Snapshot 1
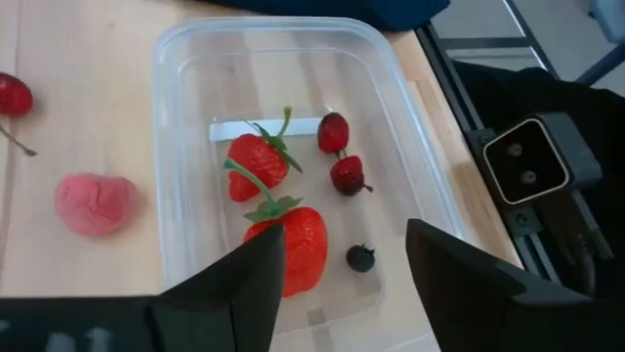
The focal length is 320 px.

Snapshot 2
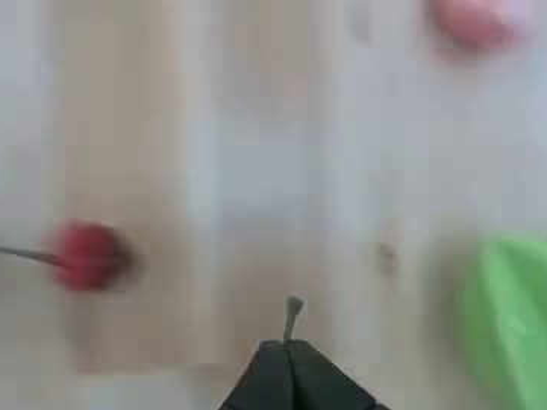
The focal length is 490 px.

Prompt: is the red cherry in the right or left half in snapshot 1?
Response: Left

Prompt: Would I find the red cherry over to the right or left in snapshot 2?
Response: Left

